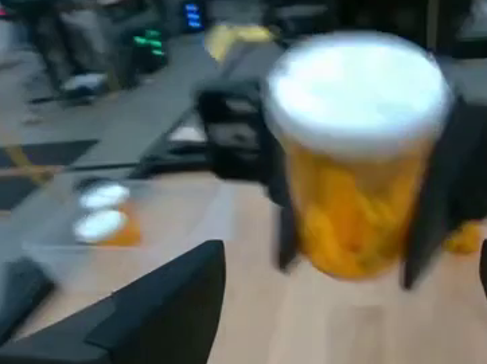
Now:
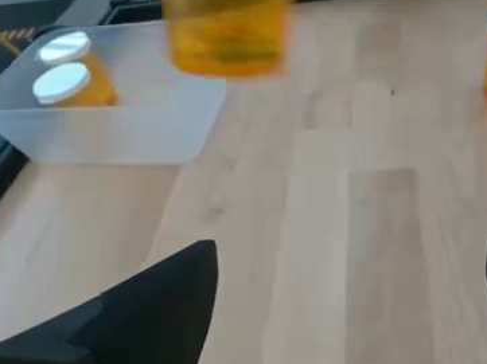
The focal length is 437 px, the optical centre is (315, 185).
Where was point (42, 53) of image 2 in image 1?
[85, 200]
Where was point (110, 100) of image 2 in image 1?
[136, 242]
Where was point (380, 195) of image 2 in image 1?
[351, 328]
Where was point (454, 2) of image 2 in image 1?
hidden
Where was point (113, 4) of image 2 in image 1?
[143, 159]
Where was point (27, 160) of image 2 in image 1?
[56, 289]
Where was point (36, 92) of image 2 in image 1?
[76, 232]
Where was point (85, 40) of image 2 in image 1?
[122, 192]
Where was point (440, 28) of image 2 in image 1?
hidden
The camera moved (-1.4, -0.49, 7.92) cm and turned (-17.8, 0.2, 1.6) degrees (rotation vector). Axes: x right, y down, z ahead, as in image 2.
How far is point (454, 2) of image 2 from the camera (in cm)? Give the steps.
In image 1: hidden, so can't triangulate
Depth ≈ 46.8 cm
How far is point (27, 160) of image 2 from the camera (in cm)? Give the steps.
In image 1: (56, 289)
Lens distortion: small
Corrected for the turn = (56, 289) rotated by (17.8, -0.2, -1.6) degrees = (62, 158)
Disparity in x = 62 - 27 = 35 px
Pixels from centre = 62 - 315 = -253 px
Depth = (focal length · move right - pixels from centre · move ahead) / disparity = (437 · (-1.4) - (-253) · 7.92) / 35 = (-611.8 - (-2003.76)) / 35 = 1391.96 / 35 = 39.8 cm
